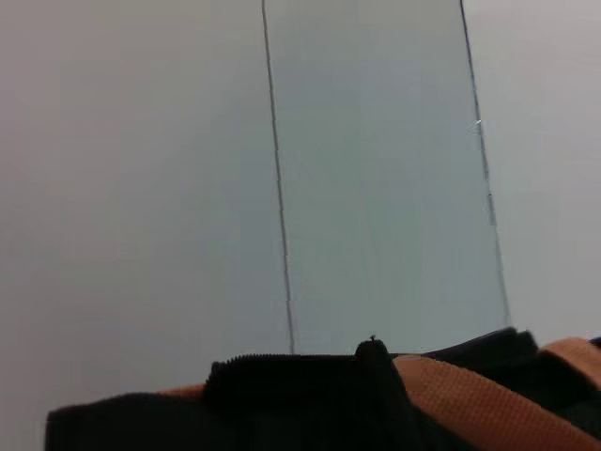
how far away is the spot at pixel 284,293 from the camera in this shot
52.2 cm
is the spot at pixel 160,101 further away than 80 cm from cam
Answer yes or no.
no
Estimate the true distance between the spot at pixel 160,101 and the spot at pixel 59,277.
16.1 cm
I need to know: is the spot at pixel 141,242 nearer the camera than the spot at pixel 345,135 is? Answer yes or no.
yes
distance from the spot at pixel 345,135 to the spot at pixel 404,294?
18.5 cm
